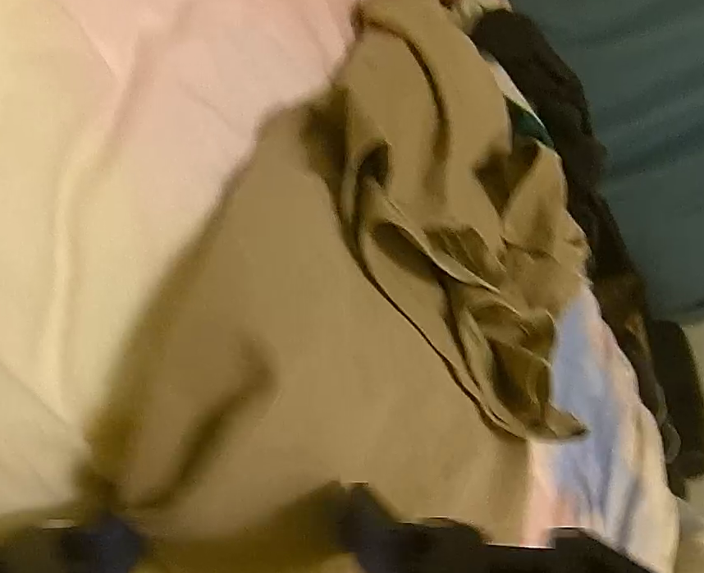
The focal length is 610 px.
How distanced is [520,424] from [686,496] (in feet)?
5.432

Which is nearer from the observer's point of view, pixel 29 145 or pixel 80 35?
pixel 29 145

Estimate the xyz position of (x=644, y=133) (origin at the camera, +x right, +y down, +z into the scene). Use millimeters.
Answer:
(845, -445, 1576)

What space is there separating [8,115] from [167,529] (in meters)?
0.105

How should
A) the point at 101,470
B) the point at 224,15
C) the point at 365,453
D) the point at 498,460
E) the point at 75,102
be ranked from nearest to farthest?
the point at 101,470
the point at 75,102
the point at 365,453
the point at 224,15
the point at 498,460

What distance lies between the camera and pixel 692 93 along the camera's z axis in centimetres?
145.9

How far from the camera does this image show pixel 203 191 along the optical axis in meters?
0.180

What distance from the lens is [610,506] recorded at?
53.9cm

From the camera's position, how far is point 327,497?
0.159 metres

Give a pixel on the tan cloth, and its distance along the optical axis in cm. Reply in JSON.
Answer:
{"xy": [326, 304], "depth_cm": 20.2}

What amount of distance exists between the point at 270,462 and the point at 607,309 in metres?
1.525

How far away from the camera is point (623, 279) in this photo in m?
1.630

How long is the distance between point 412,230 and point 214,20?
11.6 cm

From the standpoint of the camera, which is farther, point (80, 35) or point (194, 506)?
point (80, 35)

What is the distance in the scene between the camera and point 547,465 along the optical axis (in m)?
0.409

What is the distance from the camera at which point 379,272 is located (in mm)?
232

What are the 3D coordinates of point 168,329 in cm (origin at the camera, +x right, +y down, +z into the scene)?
(-4.7, 1.1, 15.3)

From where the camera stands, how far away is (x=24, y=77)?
134mm
